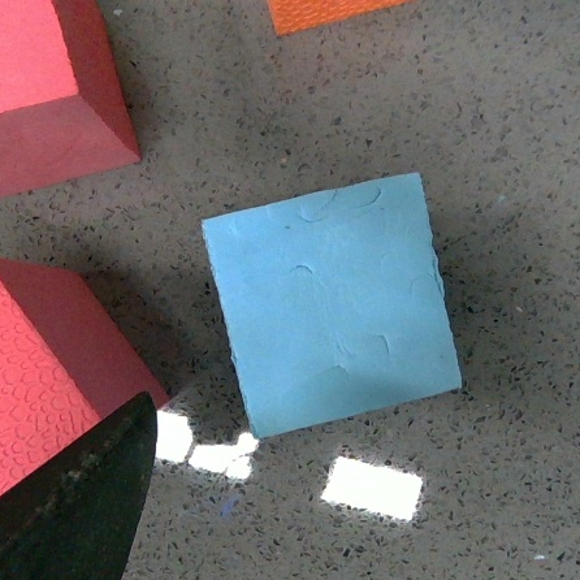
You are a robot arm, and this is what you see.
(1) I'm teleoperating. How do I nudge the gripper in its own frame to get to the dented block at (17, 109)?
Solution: Left by 3.5 in, up by 1.9 in and forward by 2.4 in.
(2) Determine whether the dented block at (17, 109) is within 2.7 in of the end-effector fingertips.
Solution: No.
